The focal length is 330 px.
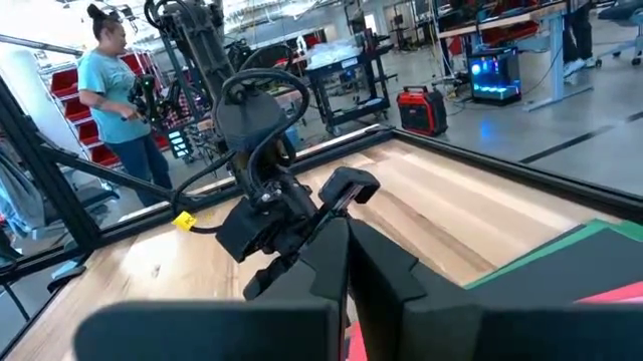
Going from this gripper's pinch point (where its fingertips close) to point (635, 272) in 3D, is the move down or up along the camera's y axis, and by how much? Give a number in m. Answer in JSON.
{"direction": "down", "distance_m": 0.058}

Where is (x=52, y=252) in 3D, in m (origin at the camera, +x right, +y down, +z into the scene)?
(-0.597, 0.161, 0.717)

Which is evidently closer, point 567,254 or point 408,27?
point 567,254

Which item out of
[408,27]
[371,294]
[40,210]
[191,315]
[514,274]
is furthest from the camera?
[408,27]

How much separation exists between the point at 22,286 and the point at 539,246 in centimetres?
89.1

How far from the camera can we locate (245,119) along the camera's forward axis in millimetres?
303

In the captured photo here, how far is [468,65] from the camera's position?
3.540 meters

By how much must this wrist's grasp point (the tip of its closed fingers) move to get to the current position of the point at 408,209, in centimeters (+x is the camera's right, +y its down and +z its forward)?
(11.6, 2.3, 36.3)

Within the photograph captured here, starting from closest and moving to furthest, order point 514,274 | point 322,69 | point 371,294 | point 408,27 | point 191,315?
point 191,315 → point 371,294 → point 514,274 → point 322,69 → point 408,27

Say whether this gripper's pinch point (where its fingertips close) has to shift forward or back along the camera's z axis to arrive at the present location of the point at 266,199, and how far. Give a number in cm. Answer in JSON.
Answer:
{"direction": "forward", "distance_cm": 18.0}

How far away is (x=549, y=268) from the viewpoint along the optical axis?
0.300 metres

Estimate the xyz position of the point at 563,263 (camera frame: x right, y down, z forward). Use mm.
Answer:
(225, 77, 300)

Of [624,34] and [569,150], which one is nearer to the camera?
[569,150]

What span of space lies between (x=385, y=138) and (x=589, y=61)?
4.062 m

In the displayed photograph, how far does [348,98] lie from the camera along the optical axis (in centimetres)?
367.2

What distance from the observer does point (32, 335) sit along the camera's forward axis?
46.8cm

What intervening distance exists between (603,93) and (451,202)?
11.168 ft

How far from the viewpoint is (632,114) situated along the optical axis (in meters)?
2.340

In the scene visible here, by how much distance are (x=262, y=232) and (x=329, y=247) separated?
21.7 cm

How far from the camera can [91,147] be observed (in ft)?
12.202

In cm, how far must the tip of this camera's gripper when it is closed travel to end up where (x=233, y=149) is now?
21.5

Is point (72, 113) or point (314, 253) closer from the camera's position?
point (314, 253)

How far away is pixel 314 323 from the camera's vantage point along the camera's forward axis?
1.32 inches

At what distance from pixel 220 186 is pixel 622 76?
398.5 centimetres

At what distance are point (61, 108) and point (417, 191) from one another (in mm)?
4372

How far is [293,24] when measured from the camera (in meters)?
3.844

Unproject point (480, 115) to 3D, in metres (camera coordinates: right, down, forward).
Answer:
(1.601, -0.646, 3.246)
